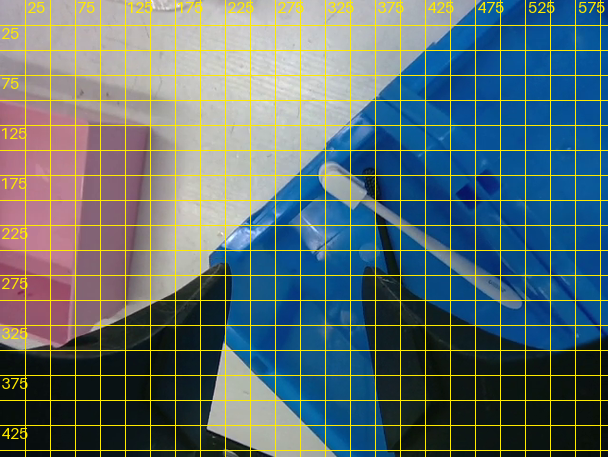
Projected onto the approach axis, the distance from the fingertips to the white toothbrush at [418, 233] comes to 7.4 cm.
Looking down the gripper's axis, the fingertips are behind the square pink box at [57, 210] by 14.2 cm.
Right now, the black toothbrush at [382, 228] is 15.1 cm from the gripper tips.
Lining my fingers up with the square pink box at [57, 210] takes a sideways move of 21.4 cm to the left.
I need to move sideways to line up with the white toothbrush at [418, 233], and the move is 8.0 cm to the right.
